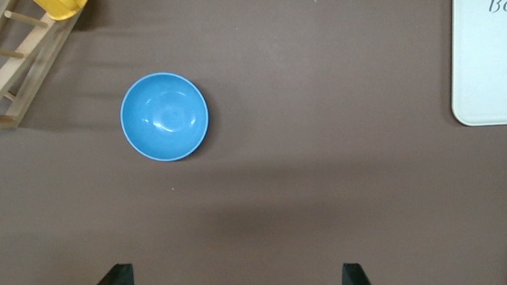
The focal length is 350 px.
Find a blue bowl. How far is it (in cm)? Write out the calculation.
Pixel: (164, 108)
Edges: (120, 117), (207, 117)
Span in the image = 207 − 120 = 87 px
Real span ≈ 13.2 cm
Distance from the camera = focal length × real span ÷ span in the image = 350 × 13.2 ÷ 87 = 53.1 cm
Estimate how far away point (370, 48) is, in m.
0.565
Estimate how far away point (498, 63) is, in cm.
56.1
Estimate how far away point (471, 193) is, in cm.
58.5
